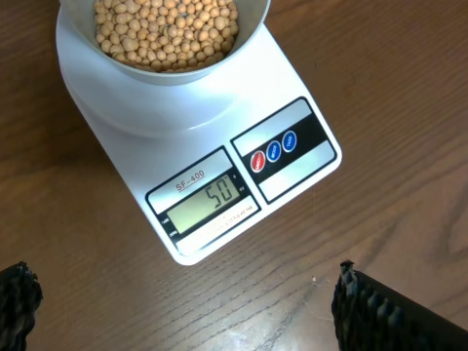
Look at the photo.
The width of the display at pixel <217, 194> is 0.7 in.
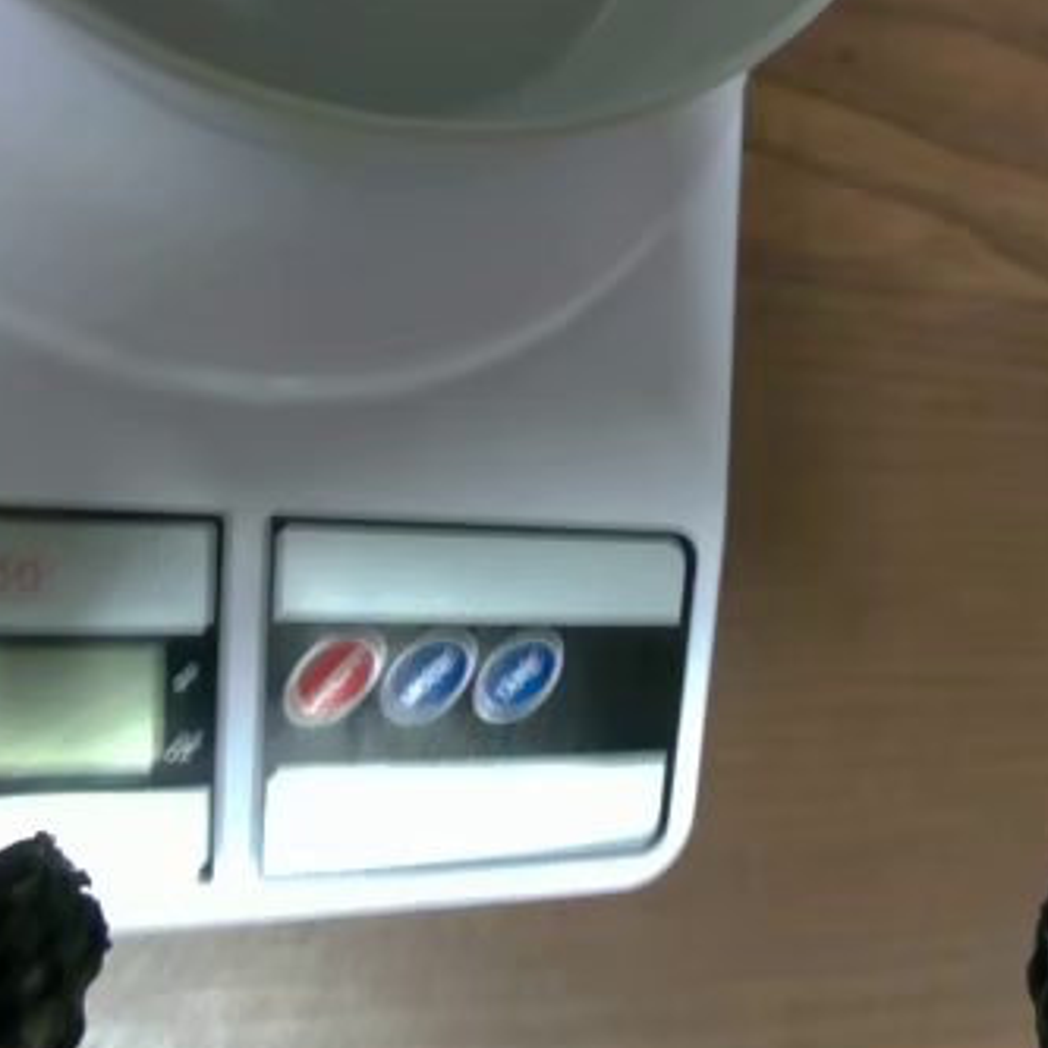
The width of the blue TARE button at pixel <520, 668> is 0.5 in.
